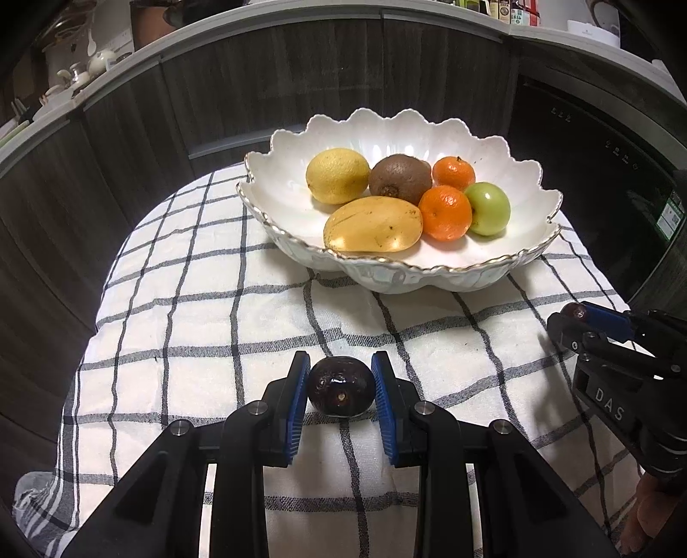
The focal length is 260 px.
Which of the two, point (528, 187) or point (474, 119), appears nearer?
point (528, 187)

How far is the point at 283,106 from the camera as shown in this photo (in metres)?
0.573

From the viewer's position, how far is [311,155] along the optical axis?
0.896 ft

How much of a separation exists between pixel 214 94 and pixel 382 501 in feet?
2.764

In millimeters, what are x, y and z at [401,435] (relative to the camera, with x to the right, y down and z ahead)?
(18, 42, 68)

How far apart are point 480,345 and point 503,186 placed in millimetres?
184

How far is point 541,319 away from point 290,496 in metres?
0.216

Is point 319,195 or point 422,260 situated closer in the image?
point 422,260

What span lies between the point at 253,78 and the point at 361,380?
0.746m

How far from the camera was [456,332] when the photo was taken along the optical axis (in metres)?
0.169

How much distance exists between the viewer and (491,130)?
0.621 metres

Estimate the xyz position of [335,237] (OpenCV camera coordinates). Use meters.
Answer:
(-0.004, -0.041, 0.195)

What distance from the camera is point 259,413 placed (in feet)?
0.240

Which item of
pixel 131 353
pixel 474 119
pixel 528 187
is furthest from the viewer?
pixel 474 119

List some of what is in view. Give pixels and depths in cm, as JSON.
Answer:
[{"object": "white scalloped bowl", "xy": [507, 262], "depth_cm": 11.4}, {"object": "green apple", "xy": [488, 208], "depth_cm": 18.7}, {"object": "checked cloth", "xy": [206, 301], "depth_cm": 19.6}, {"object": "dark plum", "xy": [341, 386], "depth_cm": 10.3}, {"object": "lemon", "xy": [337, 175], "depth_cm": 21.3}]

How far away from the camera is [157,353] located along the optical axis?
6.51 inches

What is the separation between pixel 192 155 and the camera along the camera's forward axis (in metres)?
0.638

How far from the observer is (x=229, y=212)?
276 mm
